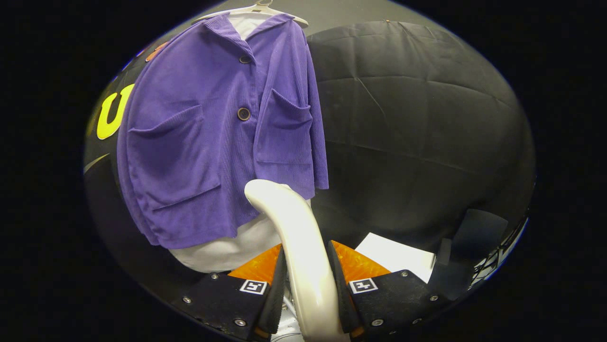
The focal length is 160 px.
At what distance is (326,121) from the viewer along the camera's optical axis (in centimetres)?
71.6

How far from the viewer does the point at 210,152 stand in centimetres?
16.9

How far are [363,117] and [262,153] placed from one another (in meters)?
0.542

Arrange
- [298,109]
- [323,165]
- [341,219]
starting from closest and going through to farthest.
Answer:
[298,109]
[323,165]
[341,219]

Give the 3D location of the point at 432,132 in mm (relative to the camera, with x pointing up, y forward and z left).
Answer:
(188, 408, -454)

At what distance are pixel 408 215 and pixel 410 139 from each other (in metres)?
0.370

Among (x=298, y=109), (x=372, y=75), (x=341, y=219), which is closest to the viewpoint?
(x=298, y=109)

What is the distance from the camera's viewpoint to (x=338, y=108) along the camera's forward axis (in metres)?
0.648

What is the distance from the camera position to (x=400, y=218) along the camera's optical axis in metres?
0.589

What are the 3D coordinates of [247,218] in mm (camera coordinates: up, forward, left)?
(-71, 212, 90)

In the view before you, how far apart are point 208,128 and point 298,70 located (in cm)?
21.4

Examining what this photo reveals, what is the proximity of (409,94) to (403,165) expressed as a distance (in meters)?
0.325

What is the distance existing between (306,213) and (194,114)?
0.638ft

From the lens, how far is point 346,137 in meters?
0.669

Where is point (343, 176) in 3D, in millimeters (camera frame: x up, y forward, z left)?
(4, 741, -173)

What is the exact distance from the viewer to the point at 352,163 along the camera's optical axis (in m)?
0.688

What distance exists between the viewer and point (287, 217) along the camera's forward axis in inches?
5.08

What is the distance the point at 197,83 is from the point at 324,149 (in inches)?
11.37

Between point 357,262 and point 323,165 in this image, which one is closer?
point 357,262

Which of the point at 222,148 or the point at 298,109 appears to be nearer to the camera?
the point at 222,148

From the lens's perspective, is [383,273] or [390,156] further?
[390,156]

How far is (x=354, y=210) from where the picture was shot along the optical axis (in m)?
0.750

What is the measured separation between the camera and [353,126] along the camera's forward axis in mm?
630
